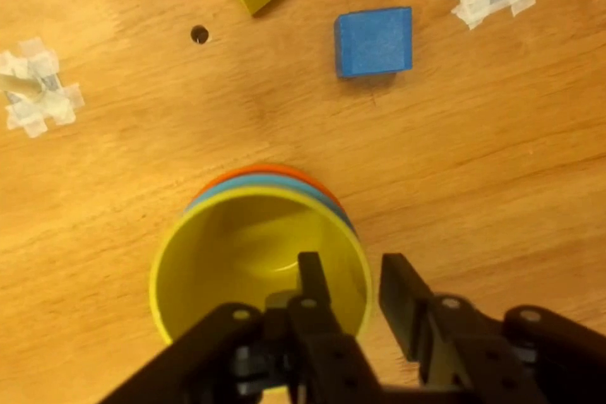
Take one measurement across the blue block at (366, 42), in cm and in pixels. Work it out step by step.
Physical size ≈ 3.7 cm
Opposite edges: (334, 46), (412, 38)
Size in the image = √((412 - 334)² + (46 - 38)²) = 78 px
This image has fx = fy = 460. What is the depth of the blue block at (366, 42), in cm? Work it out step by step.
Distance = focal length · physical size / size in the image = 460 · 3.7 / 78 = 21.8 cm
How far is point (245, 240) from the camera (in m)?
0.248
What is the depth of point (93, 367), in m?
0.320
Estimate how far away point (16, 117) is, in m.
0.272
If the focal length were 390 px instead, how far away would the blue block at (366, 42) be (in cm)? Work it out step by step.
Distance = focal length · physical size / size in the image = 390 · 3.7 / 78 = 18.5 cm
